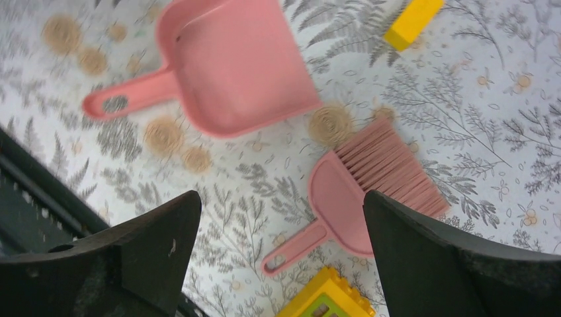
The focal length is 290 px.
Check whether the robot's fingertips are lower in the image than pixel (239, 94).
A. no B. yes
B

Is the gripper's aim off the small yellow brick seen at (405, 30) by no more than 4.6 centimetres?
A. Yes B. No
B

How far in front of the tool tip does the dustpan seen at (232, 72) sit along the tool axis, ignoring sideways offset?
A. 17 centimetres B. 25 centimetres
A

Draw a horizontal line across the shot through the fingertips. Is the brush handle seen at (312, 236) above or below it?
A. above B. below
B

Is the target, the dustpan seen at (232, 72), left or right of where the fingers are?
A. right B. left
B

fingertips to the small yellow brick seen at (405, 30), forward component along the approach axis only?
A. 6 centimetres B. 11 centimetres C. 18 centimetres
C

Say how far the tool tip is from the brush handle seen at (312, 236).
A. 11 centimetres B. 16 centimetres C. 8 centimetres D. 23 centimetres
B

